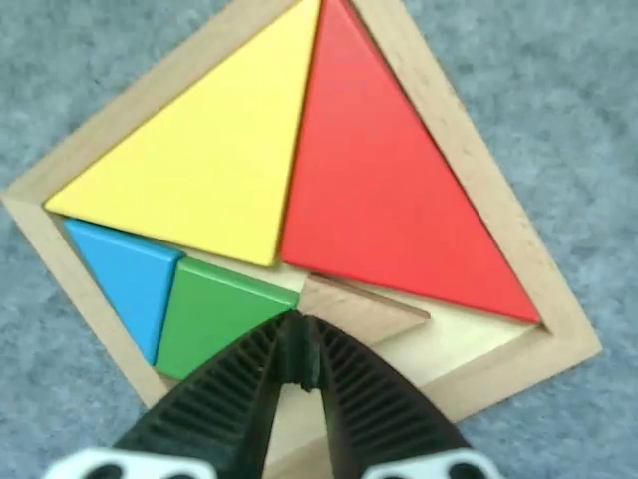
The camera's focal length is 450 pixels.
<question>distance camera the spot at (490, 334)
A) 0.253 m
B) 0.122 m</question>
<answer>B</answer>
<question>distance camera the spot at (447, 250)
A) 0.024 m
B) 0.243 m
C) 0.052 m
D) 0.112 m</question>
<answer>D</answer>
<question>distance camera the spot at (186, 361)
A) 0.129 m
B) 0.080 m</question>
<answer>A</answer>
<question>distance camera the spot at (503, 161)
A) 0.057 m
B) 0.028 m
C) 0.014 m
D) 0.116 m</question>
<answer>D</answer>
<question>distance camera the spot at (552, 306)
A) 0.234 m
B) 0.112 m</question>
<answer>B</answer>
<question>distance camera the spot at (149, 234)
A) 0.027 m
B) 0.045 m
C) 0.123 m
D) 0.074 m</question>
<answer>C</answer>
